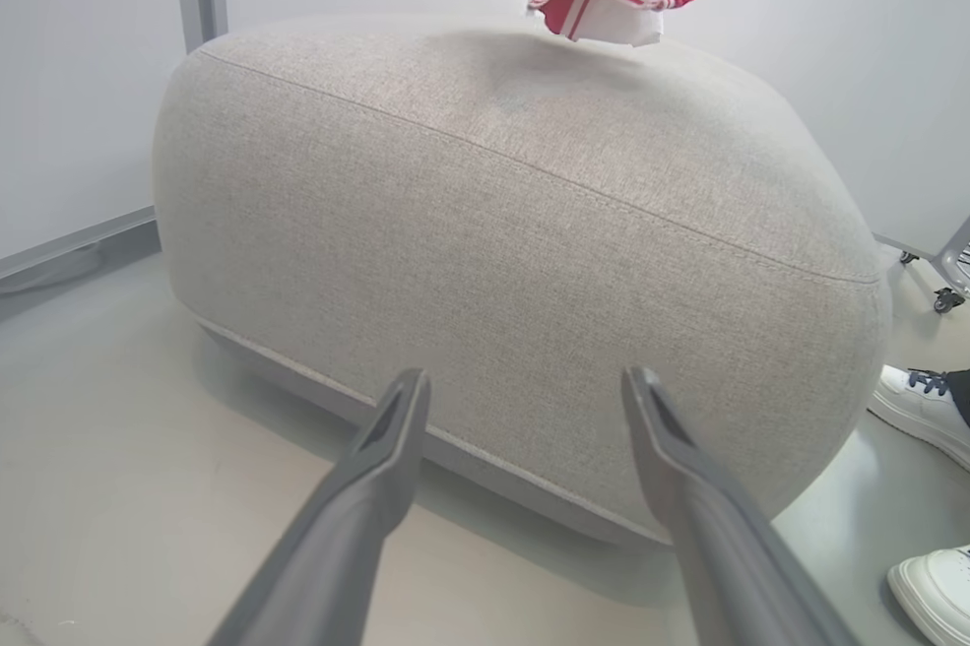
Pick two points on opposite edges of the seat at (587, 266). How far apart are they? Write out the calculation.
True size ~ 52.3 cm
Endpoints: (178, 65), (866, 403)
Size in pixels = sqrt((866 - 178)**2 + (403 - 65)**2) = 767 px
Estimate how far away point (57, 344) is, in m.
0.504
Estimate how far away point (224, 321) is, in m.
0.403
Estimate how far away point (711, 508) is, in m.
0.069
